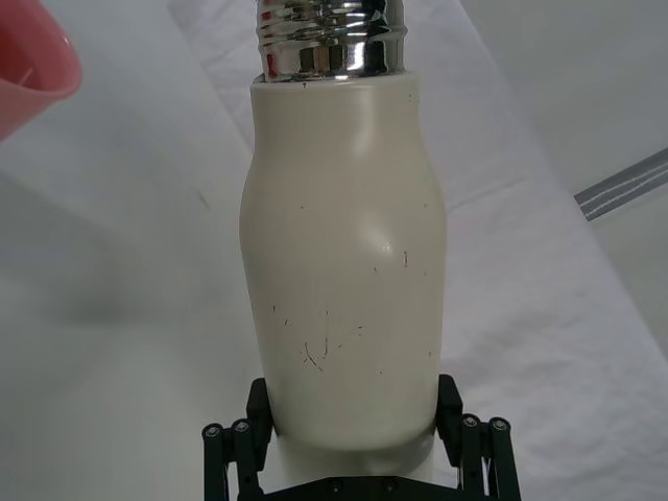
(1) Find the distance between the thermos at pixel (344,271) and the spot at pixel (542,54). Measure in inches.
Solution: 28.8 inches
(2) Is the thermos at pixel (344,271) located more distant from the camera compared to the spot at pixel (627,218)? Write 1 for yes and 0 for no.
Solution: 0
(3) How far would I have to move to get from the spot at pixel (575,234) to the spot at pixel (623,96) in a straight line (inches)?
Solution: 13.1 inches
(4) Depth of the spot at pixel (622,469) from the viewer (inches)?
Solution: 21.1 inches
(5) Tell me the distance from the viewpoint to the spot at pixel (447,355). Measure in inches.
Solution: 22.2 inches
(6) Compute the depth of the spot at pixel (623,96) in camera coordinates. Measure in inches.
Solution: 26.1 inches
